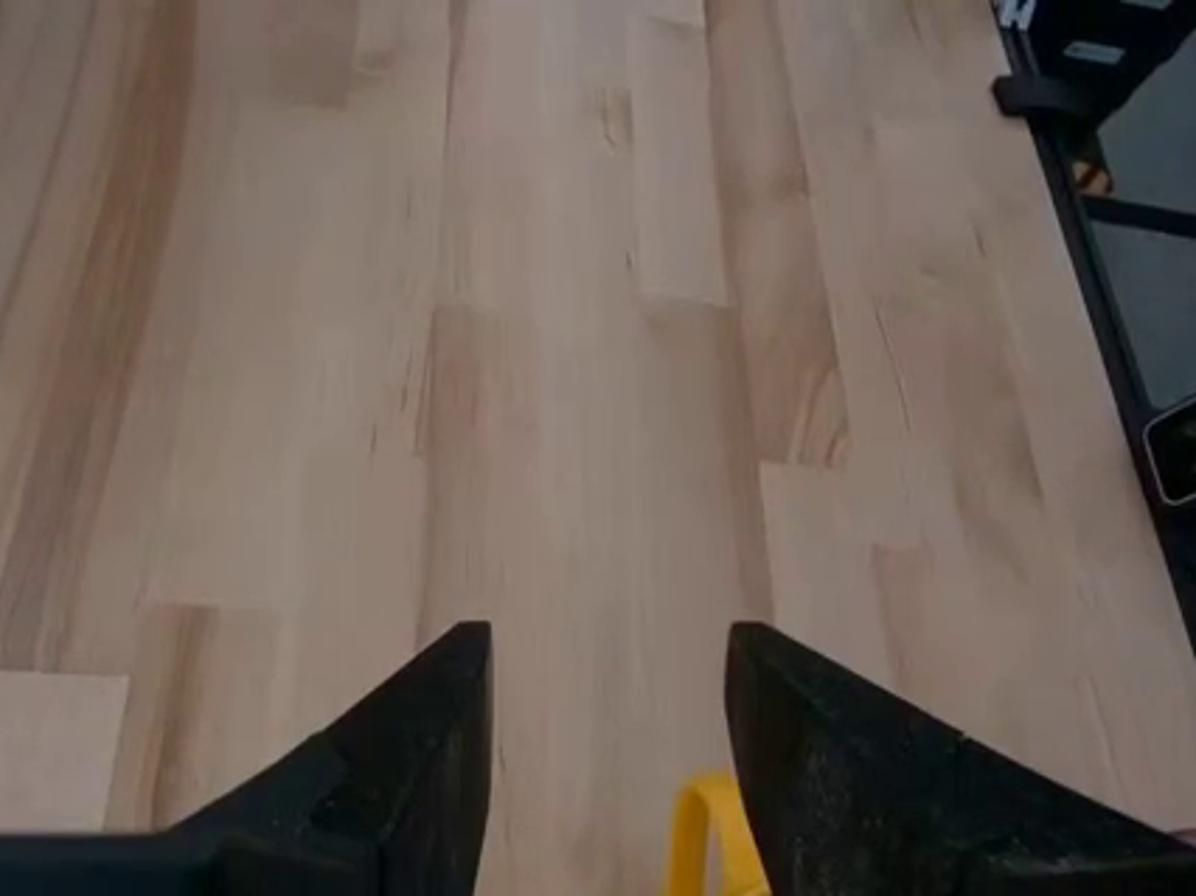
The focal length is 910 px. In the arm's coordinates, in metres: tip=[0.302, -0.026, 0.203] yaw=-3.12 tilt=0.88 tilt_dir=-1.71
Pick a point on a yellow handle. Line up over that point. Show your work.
Yellow handle: pixel (692, 846)
Spot straight below the gripper: (454, 893)
Error right in the image ≈ 0.064 m
Error up in the image ≈ 0.008 m
Image right, in the arm's axes = (cos(yaw), sin(yaw)) = (cos(-3.12), sin(-3.12)) = (-1.000, -0.022)
Image up, in the arm's axes = (-sin(yaw), cos(yaw)) = (0.022, -1.000)
Move = error right * image right + error up * image up = 0.064 * (-1.000, -0.022) + 0.008 * (0.022, -1.000) = (-0.064, -0.009) m
Goal = tip + move = (0.302, -0.026) + (-0.064, -0.009) = (0.238, -0.035) m
Length of the move = sqrt((-0.064)^2 + (-0.009)^2) = 0.065 m
Already lined up (within 0.02 m)? 0.065 >= 0.02, so no
